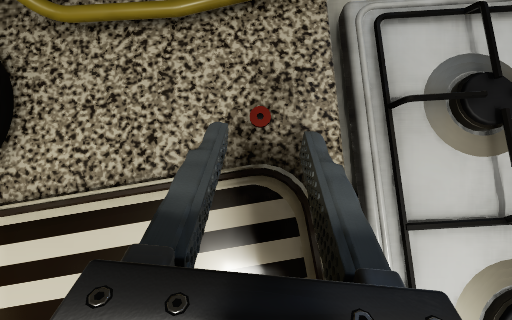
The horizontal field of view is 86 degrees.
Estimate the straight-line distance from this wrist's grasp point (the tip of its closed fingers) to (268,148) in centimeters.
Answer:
11.0

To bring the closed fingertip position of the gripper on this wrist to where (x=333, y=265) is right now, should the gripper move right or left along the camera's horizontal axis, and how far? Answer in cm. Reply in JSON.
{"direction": "right", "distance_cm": 1.9}

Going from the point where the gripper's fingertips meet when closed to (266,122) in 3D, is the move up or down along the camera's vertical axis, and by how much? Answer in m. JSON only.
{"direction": "up", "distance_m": 0.025}

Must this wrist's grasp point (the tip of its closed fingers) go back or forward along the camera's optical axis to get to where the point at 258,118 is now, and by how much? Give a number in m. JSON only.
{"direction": "forward", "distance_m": 0.110}

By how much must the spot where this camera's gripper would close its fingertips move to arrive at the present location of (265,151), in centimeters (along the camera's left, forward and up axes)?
(-0.4, 10.9, -0.4)

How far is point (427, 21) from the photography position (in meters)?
0.310

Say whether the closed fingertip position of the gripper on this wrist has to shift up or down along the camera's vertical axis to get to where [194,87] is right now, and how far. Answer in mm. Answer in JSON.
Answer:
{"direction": "up", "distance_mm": 63}

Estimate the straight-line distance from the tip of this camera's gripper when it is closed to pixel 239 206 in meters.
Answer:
0.115

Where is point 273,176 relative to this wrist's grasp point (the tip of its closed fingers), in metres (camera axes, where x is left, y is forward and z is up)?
(-0.011, 0.086, -0.028)

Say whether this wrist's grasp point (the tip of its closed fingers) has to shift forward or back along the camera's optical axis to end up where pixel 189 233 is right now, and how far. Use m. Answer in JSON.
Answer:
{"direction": "back", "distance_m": 0.083}

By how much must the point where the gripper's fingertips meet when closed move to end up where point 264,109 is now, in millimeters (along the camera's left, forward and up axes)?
(-3, 112, 39)

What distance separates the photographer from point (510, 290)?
266mm

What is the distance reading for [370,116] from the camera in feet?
0.955

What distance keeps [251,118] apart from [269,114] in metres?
0.019

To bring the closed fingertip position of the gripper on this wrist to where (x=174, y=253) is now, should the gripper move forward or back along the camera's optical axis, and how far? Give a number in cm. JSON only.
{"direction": "back", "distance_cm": 9.0}

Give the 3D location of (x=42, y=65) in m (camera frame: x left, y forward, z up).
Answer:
(0.227, 0.293, 0.101)

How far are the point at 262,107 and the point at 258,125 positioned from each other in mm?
19

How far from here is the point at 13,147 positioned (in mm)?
280

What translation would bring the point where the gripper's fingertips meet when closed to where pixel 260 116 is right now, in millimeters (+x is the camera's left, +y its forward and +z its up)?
(1, 110, 31)

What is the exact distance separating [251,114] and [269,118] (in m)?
0.019
